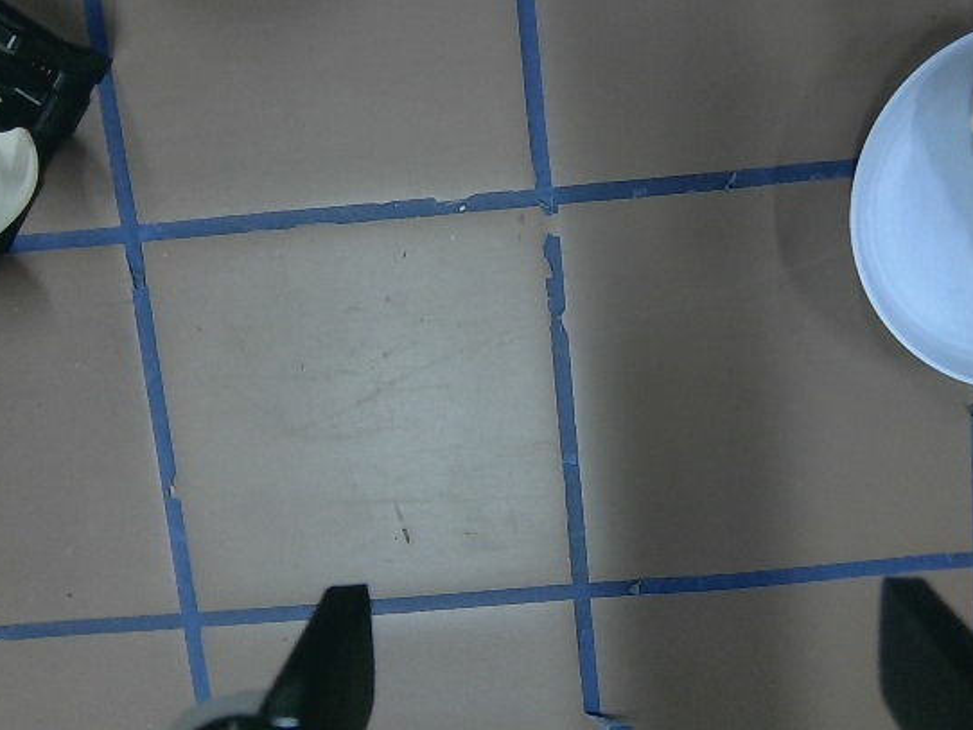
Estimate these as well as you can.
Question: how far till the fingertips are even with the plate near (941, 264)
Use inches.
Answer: 12.5 in

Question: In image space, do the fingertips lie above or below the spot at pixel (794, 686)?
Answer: above

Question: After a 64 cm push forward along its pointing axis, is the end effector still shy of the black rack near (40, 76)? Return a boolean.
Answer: false

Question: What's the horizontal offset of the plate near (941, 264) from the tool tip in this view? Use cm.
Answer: 20.4 cm right

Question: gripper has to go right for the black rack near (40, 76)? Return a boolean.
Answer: false

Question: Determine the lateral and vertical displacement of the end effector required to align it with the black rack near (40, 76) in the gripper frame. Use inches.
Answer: 11.3 in left, then 5.7 in up

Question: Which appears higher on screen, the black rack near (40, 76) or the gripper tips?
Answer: the black rack near (40, 76)

